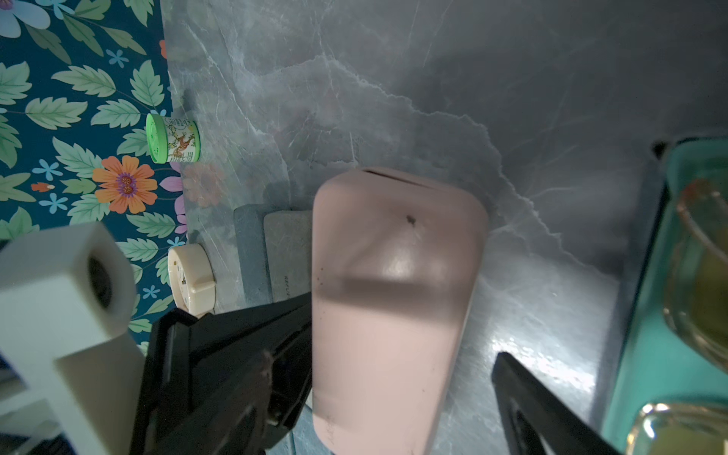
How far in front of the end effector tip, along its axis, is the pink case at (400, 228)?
1.1 centimetres

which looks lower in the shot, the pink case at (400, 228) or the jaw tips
the jaw tips

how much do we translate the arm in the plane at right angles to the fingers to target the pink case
0.9 centimetres right; 5.0 centimetres up

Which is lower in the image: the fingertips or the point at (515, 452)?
the point at (515, 452)

